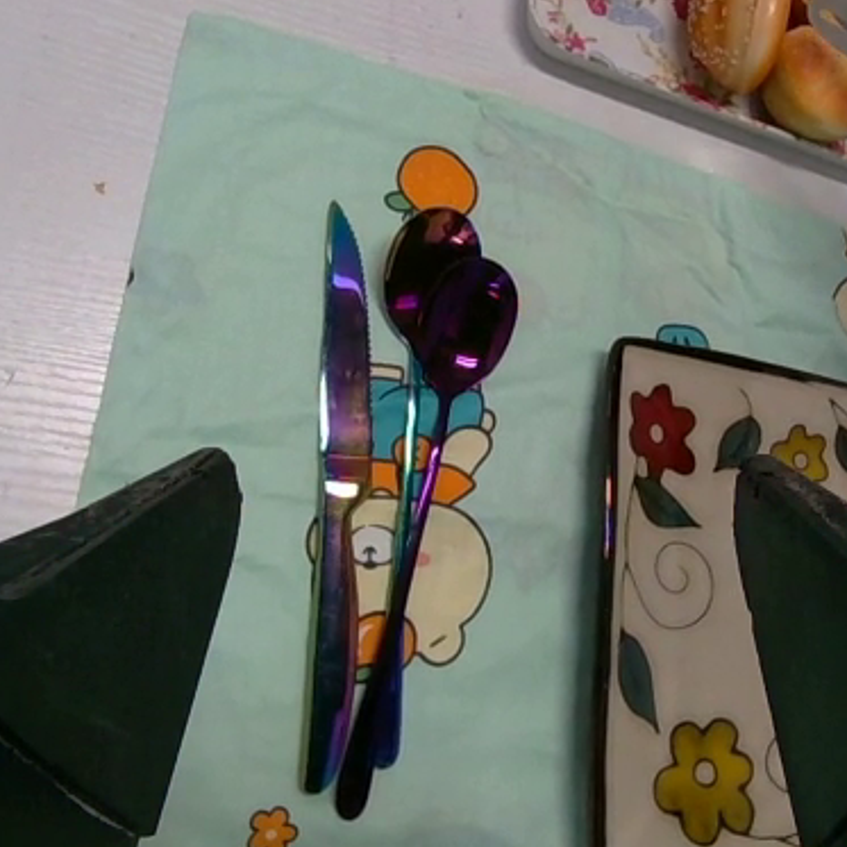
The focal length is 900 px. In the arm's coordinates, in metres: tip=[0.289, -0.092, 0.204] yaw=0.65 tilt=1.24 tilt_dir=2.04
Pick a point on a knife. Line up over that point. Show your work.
Knife: at (344, 477)
Where the gripper would land: (249, 568)
Offset right in the picture: about 0.032 m
Offset up in the picture: about 0.035 m
Picture right, in the arm's axes = (cos(yaw), sin(yaw)) = (cos(0.65), sin(0.65)) = (0.796, 0.605)
Picture up, in the arm's axes = (-sin(yaw), cos(yaw)) = (-0.605, 0.796)
Move = offset right * picture right + offset up * picture up = 0.032 * (0.796, 0.605) + 0.035 * (-0.605, 0.796) = (0.004, 0.047) m
Goal = tip + move = (0.289, -0.092) + (0.004, 0.047) = (0.293, -0.045) m
Distance to move = sqrt(0.004^2 + 0.047^2) = 0.047 m
Lined up already (within 0.02 m)? 0.047 >= 0.02, so no
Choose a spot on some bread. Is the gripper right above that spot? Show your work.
Bread: at (741, 5)
Where the gripper would land: (249, 568)
Offset right in the picture: about 0.192 m
Offset up in the picture: about 0.266 m
Picture right, in the arm's axes = (cos(yaw), sin(yaw)) = (cos(0.65), sin(0.65)) = (0.796, 0.605)
Picture up, in the arm's axes = (-sin(yaw), cos(yaw)) = (-0.605, 0.796)
Move = offset right * picture right + offset up * picture up = 0.192 * (0.796, 0.605) + 0.266 * (-0.605, 0.796) = (-0.008, 0.328) m
Goal = tip + move = (0.289, -0.092) + (-0.008, 0.328) = (0.281, 0.236) m
Distance to move = sqrt((-0.008)^2 + 0.328^2) = 0.328 m
Lined up (within 0.02 m)? 0.328 >= 0.02, so no
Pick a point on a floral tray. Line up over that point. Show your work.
Floral tray: at (566, 10)
Where the gripper would land: (249, 568)
Offset right in the picture: about 0.123 m
Offset up in the picture: about 0.271 m
Picture right, in the arm's axes = (cos(yaw), sin(yaw)) = (cos(0.65), sin(0.65)) = (0.796, 0.605)
Picture up, in the arm's axes = (-sin(yaw), cos(yaw)) = (-0.605, 0.796)
Move = offset right * picture right + offset up * picture up = 0.123 * (0.796, 0.605) + 0.271 * (-0.605, 0.796) = (-0.066, 0.290) m
Goal = tip + move = (0.289, -0.092) + (-0.066, 0.290) = (0.223, 0.198) m
Distance to move = sqrt((-0.066)^2 + 0.290^2) = 0.297 m
Lined up already (within 0.02 m)? 0.297 >= 0.02, so no
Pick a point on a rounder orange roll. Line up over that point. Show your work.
Rounder orange roll: at (820, 85)
Where the gripper would land: (249, 568)
Offset right in the picture: about 0.247 m
Offset up in the picture: about 0.244 m
Picture right, in the arm's axes = (cos(yaw), sin(yaw)) = (cos(0.65), sin(0.65)) = (0.796, 0.605)
Picture up, in the arm's axes = (-sin(yaw), cos(yaw)) = (-0.605, 0.796)
Move = offset right * picture right + offset up * picture up = 0.247 * (0.796, 0.605) + 0.244 * (-0.605, 0.796) = (0.049, 0.344) m
Goal = tip + move = (0.289, -0.092) + (0.049, 0.344) = (0.338, 0.252) m
Distance to move = sqrt(0.049^2 + 0.344^2) = 0.347 m
Lined up already (within 0.02 m)? 0.347 >= 0.02, so no
